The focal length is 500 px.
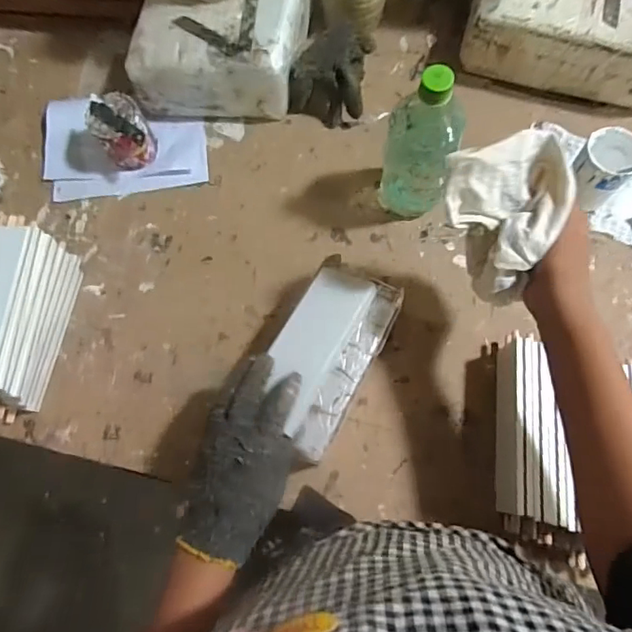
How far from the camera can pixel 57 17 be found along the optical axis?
2.343 feet

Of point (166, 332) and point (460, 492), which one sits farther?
point (166, 332)

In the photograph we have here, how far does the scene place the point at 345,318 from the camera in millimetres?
503

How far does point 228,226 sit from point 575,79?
1.631 feet

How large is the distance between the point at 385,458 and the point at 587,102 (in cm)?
55.9

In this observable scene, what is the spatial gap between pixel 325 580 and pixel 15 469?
129.4 cm

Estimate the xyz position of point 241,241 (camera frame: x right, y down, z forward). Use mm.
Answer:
(-95, -95, 633)

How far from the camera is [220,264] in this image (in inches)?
24.51

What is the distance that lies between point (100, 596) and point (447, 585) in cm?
128.8

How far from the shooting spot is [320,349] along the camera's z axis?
1.612 ft

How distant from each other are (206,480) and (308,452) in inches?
4.40

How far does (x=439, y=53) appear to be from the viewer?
71.7 centimetres

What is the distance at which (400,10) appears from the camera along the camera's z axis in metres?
0.751

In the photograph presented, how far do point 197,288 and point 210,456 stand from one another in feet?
0.811

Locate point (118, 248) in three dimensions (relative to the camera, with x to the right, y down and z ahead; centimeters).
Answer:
(-25.0, -8.5, 62.8)

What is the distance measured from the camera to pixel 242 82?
624 mm

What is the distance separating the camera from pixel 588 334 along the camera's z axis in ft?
1.306

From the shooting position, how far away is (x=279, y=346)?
0.497 meters

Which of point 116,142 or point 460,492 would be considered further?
point 116,142

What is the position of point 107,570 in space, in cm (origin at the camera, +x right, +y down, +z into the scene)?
(-52.7, 64.4, 125.6)

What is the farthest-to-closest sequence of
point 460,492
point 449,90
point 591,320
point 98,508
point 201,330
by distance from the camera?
point 98,508 → point 201,330 → point 460,492 → point 449,90 → point 591,320

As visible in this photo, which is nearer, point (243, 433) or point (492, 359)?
point (243, 433)

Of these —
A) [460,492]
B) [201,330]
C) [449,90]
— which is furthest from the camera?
[201,330]
